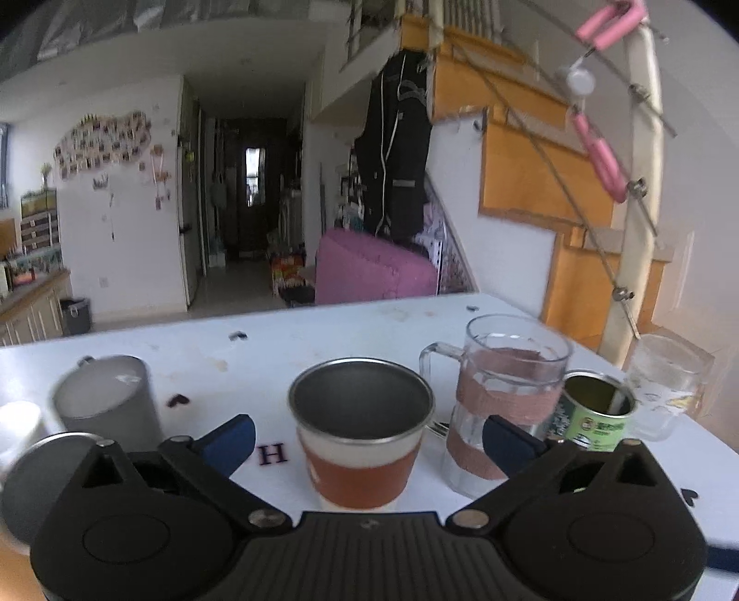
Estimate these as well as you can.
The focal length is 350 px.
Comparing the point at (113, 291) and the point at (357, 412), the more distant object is the point at (113, 291).
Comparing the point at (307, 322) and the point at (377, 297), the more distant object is the point at (377, 297).
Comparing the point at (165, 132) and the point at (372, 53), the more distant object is the point at (165, 132).
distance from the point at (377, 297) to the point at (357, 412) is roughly 762 mm
